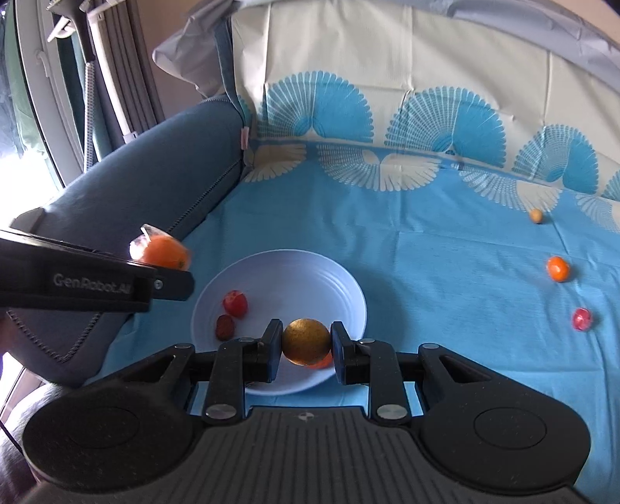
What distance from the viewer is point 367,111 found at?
1.776 feet

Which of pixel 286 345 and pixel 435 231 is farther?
pixel 435 231

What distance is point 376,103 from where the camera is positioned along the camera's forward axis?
20.73 inches

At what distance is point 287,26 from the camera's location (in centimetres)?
47.9

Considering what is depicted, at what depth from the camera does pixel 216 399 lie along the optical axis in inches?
2.46

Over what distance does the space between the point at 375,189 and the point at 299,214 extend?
6.13 inches

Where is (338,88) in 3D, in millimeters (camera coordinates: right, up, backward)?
(65, 358, -531)

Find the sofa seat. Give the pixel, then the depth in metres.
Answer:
(426,248), 0.401 metres

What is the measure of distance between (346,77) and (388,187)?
25.3 centimetres

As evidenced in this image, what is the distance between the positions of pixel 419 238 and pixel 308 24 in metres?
0.498

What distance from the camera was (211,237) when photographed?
45.8cm

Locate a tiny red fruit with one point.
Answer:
(582,319)

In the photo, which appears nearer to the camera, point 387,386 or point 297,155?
point 387,386

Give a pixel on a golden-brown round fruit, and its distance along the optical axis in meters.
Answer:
[305,341], 0.125 meters

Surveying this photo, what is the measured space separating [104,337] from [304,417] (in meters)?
0.350

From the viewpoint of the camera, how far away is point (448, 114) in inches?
19.39

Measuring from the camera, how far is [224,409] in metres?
0.058

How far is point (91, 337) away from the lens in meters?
0.272

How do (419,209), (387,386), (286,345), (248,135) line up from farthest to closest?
(248,135) → (419,209) → (286,345) → (387,386)

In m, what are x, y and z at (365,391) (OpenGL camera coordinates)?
(0.057, -0.129, -0.260)
